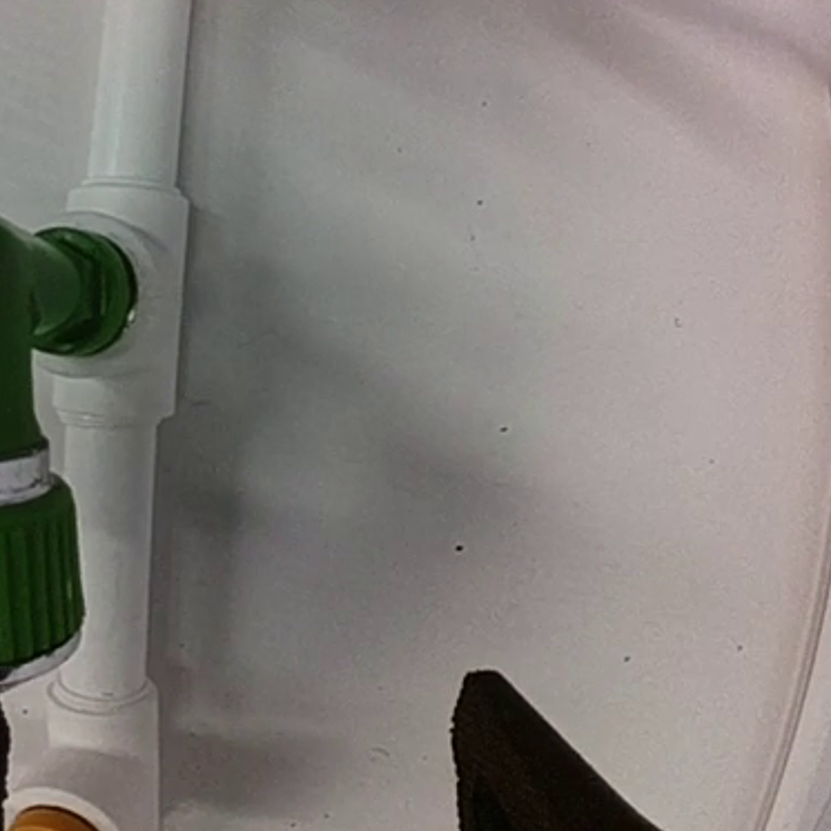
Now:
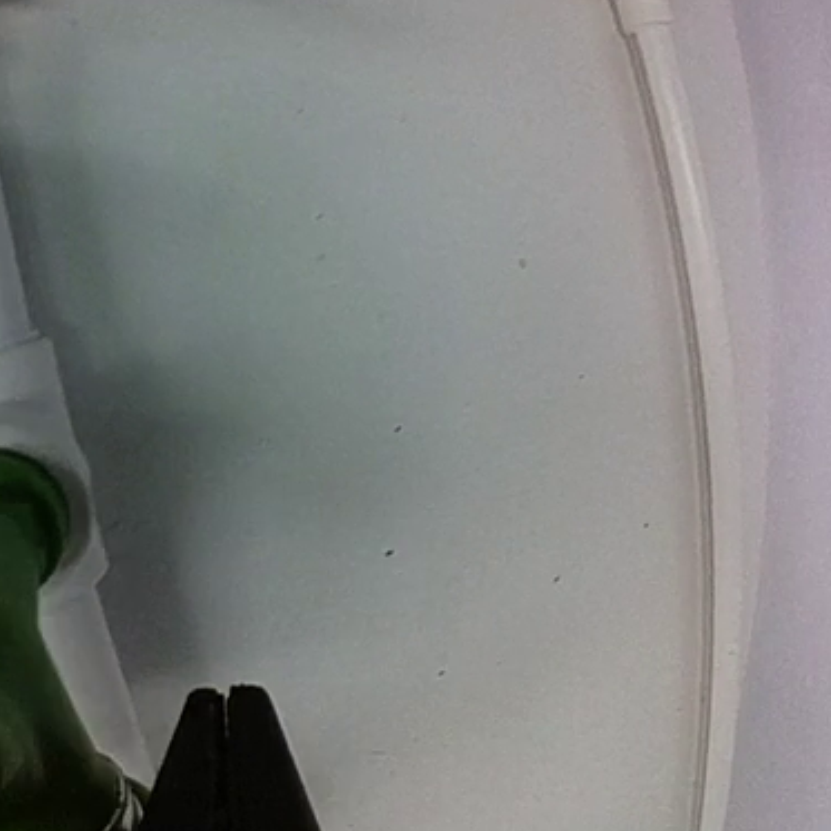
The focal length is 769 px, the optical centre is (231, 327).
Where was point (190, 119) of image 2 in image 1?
[377, 79]
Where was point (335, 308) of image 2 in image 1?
[472, 290]
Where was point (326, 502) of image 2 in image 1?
[410, 468]
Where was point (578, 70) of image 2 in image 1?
[783, 161]
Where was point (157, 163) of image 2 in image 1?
[336, 106]
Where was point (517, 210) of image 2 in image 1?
[685, 270]
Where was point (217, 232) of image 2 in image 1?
[376, 182]
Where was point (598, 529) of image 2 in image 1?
[686, 626]
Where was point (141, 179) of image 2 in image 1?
[318, 115]
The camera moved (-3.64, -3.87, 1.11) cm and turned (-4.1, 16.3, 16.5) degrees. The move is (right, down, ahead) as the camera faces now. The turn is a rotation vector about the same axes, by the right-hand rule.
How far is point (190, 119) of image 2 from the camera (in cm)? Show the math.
Same point in image 1: (377, 79)
Lens distortion: too large to triangulate
Estimated depth ~ 23.6 cm
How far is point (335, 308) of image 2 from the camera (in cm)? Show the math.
Same point in image 1: (472, 290)
Lens distortion: too large to triangulate
Estimated depth ~ 26.4 cm
